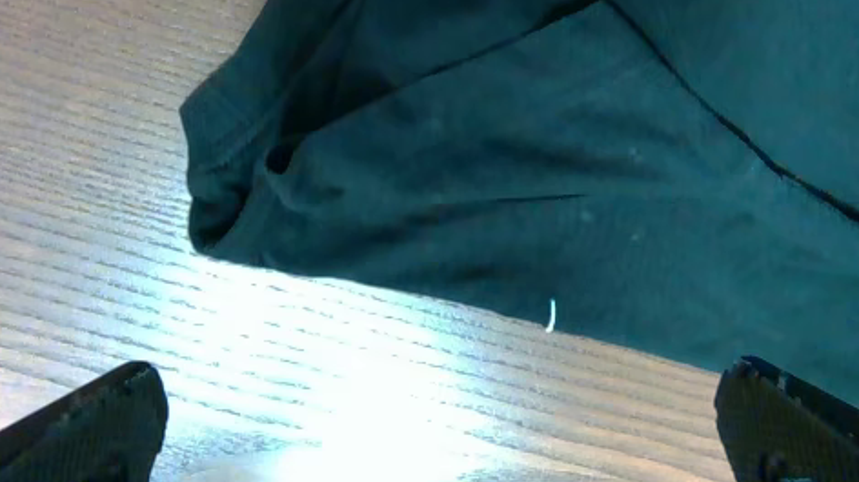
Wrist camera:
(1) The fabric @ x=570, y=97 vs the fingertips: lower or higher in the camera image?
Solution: Higher
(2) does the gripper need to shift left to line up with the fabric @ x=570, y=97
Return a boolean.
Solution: False
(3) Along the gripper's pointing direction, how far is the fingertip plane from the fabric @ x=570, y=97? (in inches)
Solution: 5.0 inches
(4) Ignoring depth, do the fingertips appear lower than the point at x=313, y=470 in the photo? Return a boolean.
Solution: False
